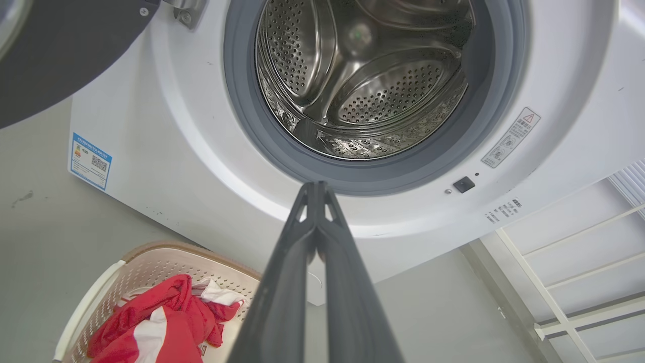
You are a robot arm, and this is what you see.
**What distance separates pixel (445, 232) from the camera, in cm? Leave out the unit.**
39.3

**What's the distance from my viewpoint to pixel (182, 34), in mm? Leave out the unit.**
288

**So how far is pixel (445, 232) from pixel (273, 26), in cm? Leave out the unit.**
61.8

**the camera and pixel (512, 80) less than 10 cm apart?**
No.

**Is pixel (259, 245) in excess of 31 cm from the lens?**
Yes.

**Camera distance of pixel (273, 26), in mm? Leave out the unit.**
631

